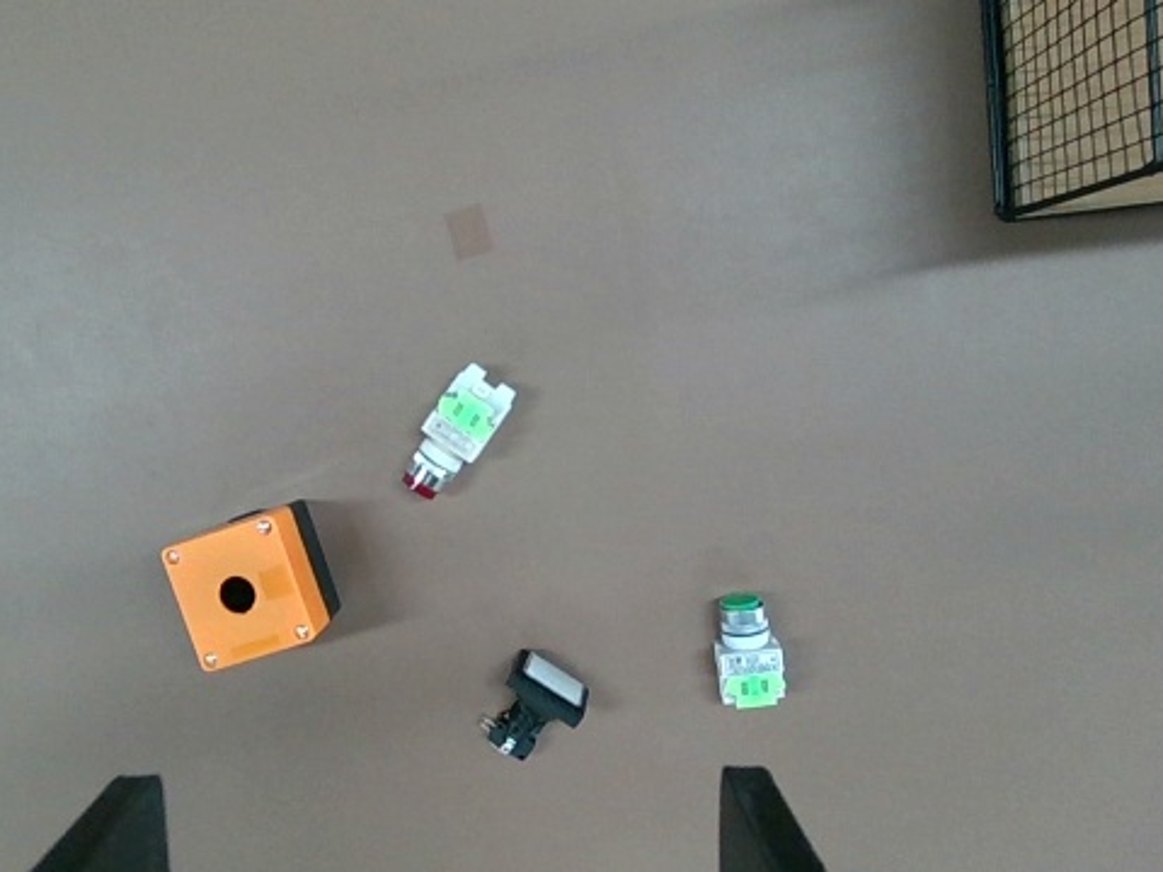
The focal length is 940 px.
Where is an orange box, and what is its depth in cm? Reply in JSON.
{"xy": [250, 582], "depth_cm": 53.8}
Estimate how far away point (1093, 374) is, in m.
0.549
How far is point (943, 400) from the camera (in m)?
0.557
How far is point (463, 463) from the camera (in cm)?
56.1
